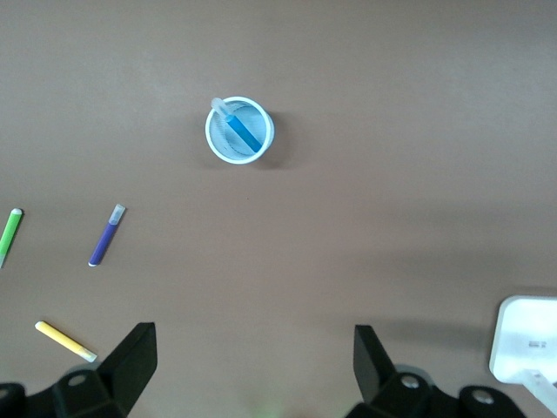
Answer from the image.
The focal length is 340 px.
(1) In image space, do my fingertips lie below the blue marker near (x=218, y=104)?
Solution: yes
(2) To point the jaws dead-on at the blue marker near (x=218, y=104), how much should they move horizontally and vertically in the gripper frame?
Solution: left by 6.9 centimeters, then up by 16.6 centimeters
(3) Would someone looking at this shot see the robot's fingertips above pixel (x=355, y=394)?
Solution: yes
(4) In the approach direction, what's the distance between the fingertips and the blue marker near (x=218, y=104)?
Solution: about 30.2 centimeters
